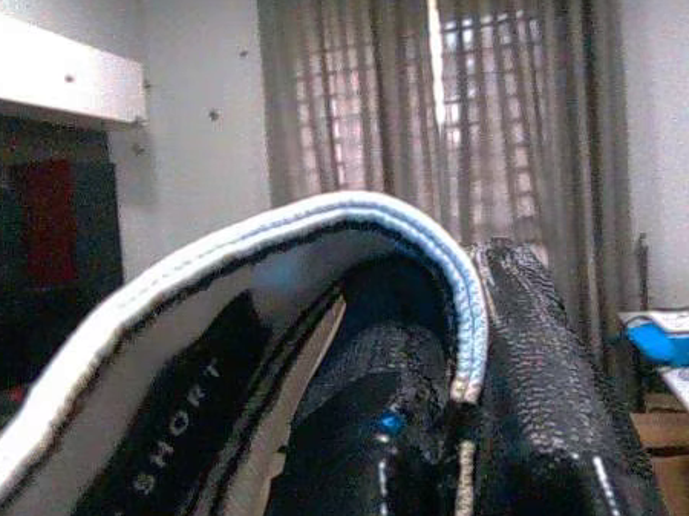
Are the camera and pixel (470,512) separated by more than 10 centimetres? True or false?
False
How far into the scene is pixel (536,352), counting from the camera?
6.3 centimetres
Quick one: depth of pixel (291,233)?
7.9 centimetres
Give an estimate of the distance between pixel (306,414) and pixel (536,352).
2.5 centimetres
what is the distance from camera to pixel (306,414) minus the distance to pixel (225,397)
-2.2 centimetres
